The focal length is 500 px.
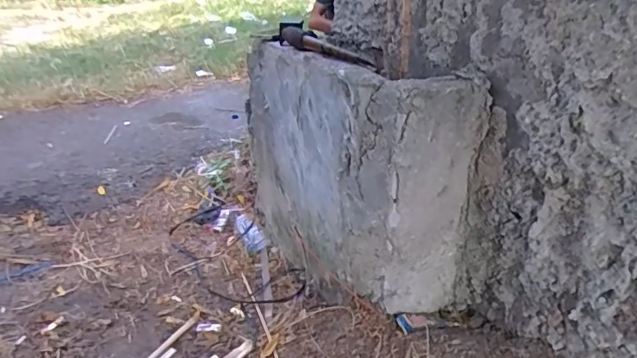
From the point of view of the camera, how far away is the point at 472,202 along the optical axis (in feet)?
3.60

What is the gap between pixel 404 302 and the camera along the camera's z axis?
112.6 cm

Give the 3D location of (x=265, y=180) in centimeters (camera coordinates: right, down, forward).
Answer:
(-16.9, 0.3, 158.5)

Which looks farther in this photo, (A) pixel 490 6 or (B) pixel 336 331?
(B) pixel 336 331

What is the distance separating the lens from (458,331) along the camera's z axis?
1110 mm

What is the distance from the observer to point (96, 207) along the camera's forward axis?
1698 mm

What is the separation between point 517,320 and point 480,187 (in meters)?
0.29

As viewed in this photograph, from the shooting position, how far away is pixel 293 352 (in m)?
1.12

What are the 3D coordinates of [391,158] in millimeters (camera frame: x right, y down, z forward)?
(141, -40, 975)

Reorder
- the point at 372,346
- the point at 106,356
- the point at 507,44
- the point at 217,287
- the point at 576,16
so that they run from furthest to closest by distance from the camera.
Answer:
the point at 217,287
the point at 106,356
the point at 372,346
the point at 507,44
the point at 576,16

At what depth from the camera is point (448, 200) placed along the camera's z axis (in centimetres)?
108.5

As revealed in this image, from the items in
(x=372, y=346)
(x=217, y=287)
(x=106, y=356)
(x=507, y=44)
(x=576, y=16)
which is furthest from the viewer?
(x=217, y=287)

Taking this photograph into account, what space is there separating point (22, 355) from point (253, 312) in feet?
1.78

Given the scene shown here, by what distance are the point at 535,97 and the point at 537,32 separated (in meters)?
0.12

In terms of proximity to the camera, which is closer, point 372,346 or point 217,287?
point 372,346

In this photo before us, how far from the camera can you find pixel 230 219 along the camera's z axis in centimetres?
162.1

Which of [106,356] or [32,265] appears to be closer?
[106,356]

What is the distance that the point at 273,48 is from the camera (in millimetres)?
1321

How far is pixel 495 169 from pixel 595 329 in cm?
34.3

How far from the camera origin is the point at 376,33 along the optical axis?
1.30 metres

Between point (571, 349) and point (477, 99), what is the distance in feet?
1.68

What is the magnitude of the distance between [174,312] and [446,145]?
2.612ft

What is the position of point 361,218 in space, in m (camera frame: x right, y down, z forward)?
(0.090, 0.084, 1.058)
